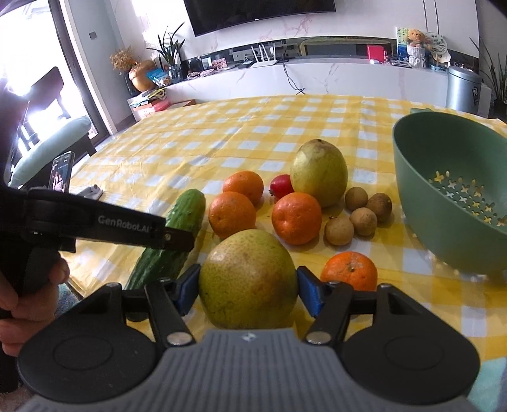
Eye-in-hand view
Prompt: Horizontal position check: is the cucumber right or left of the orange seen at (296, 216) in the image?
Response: Left.

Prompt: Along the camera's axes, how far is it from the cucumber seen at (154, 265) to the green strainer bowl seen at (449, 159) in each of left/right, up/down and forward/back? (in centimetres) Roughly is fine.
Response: Right 33 cm, up 11 cm, forward 4 cm.

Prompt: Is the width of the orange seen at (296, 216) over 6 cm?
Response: No.

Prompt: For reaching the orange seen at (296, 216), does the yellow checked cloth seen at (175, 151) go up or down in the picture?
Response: Down.

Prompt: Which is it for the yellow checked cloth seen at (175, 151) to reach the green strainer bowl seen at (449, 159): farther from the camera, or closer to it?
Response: Closer.

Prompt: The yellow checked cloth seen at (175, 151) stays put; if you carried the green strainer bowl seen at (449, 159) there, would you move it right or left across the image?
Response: Left.

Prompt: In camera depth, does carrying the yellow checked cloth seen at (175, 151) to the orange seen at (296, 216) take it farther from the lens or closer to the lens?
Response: Closer.

